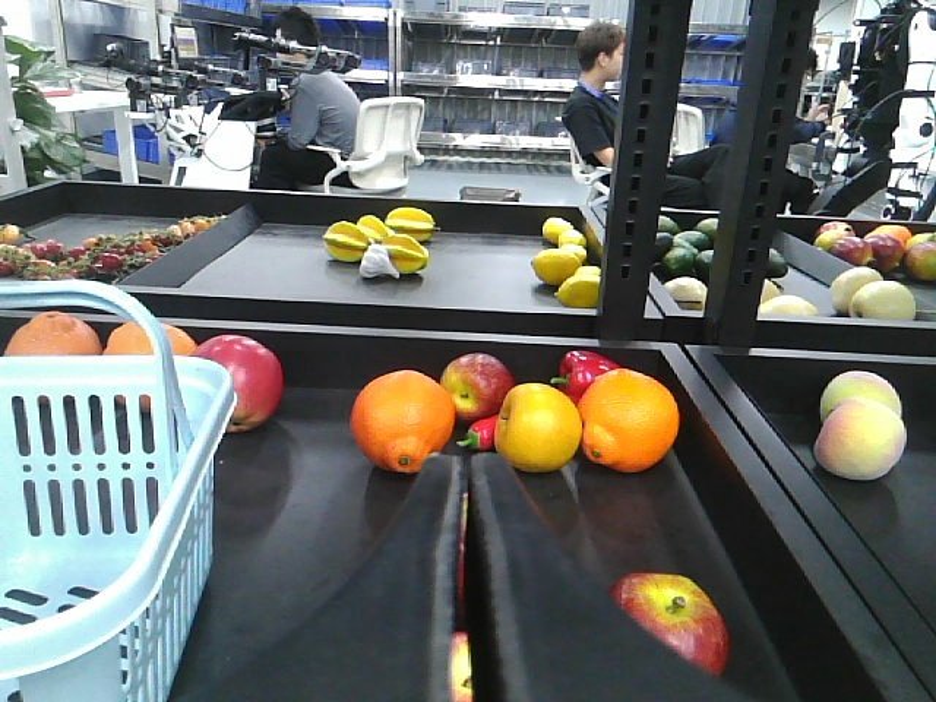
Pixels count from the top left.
### How long is a straight line from the fingertips to the handle?
A) 12.5 in B) 8.3 in
A) 12.5 in

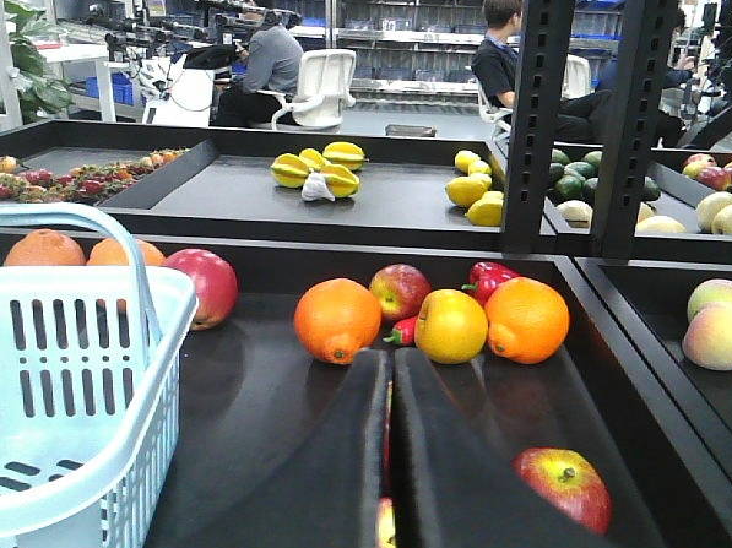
### How long is a straight line from the fingertips to the handle?
A) 12.4 in B) 23.8 in
A) 12.4 in

